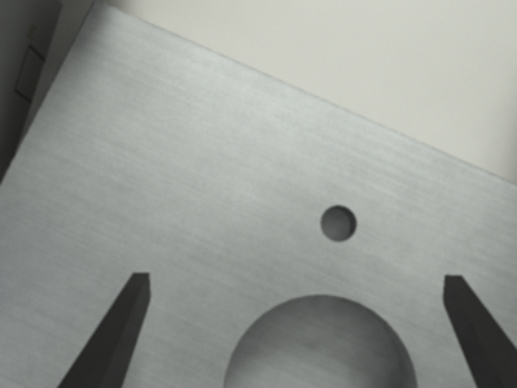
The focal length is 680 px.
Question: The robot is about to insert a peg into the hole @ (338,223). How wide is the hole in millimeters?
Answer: approximately 10 mm

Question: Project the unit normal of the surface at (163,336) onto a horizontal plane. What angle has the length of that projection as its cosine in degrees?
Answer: approximately 90 deg

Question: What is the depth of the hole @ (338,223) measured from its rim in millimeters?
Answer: approximately 12 mm

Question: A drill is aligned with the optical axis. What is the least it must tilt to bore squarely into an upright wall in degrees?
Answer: approximately 85 deg

